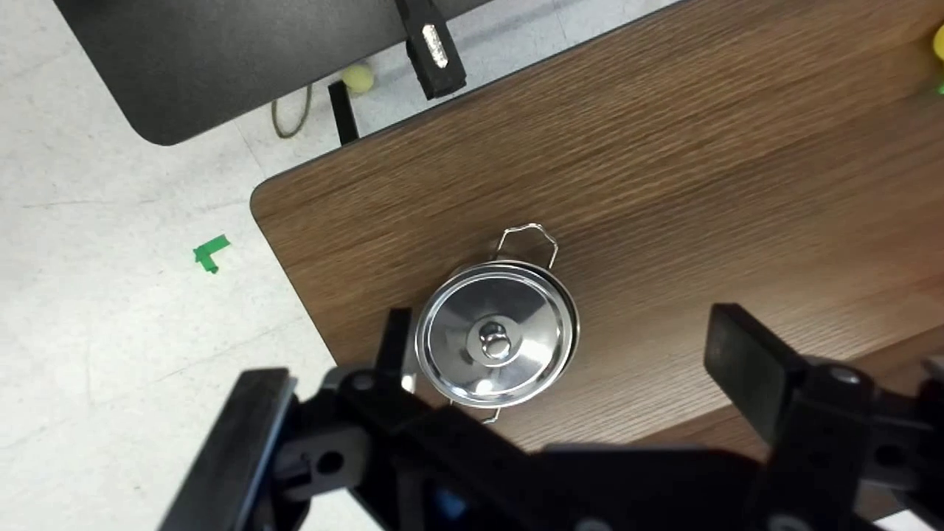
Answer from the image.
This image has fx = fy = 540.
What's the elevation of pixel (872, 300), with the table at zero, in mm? Approximately 0 mm
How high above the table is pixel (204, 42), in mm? Approximately 19 mm
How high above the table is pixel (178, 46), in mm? Approximately 20 mm
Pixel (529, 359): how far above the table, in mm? Approximately 28 mm
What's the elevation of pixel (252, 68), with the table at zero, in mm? Approximately 18 mm
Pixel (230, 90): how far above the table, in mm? Approximately 20 mm
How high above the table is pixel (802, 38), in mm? Approximately 0 mm
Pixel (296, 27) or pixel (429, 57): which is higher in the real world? Pixel (429, 57)
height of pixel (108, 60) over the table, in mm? Approximately 27 mm
